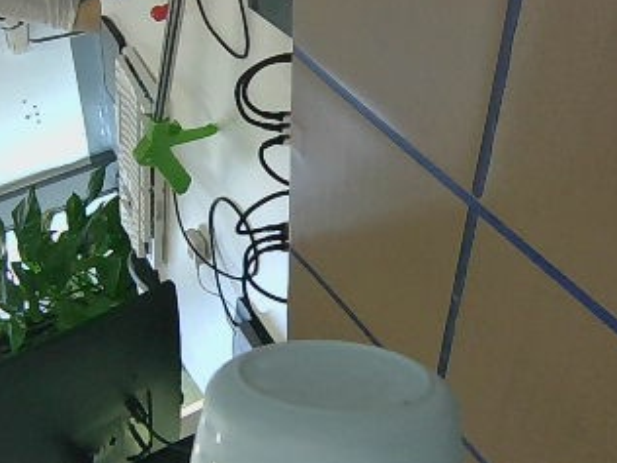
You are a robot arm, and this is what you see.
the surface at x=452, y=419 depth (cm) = 14.7
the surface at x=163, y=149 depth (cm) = 115.2
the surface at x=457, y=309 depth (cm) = 71.3
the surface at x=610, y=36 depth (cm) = 48.0
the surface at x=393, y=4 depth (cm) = 63.4
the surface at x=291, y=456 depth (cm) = 13.7
